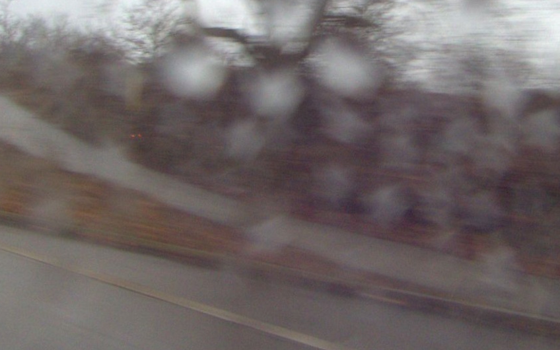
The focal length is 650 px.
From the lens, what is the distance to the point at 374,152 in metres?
12.2

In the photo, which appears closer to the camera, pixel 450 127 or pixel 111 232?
pixel 111 232

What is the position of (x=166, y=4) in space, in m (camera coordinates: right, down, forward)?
(-3.29, -4.82, 19.65)

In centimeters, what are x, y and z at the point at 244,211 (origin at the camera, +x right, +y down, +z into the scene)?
(-64, 65, 1220)

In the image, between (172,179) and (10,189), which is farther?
(172,179)

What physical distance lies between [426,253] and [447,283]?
1.89 m

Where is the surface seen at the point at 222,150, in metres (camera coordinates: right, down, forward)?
(-1.24, -0.51, 14.58)

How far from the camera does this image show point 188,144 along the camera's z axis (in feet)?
49.9

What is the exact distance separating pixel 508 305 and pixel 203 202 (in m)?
6.38

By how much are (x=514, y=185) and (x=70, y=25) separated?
29.0m

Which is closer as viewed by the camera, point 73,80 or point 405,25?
point 405,25

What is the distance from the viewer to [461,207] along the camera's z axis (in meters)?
11.3

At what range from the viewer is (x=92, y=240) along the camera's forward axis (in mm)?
9657

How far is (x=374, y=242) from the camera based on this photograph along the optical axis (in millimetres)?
10998

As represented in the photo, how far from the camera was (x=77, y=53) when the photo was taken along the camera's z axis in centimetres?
3178

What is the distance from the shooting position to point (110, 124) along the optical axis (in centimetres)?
1711

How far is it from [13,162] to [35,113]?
8470mm

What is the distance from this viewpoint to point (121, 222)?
32.6ft

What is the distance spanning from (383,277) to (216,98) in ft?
33.7

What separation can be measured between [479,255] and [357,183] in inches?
115

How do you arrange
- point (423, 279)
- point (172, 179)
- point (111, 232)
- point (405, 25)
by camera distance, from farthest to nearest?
point (172, 179)
point (405, 25)
point (111, 232)
point (423, 279)

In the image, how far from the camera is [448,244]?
10.9 meters

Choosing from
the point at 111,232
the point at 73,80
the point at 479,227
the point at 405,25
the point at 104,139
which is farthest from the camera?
the point at 73,80
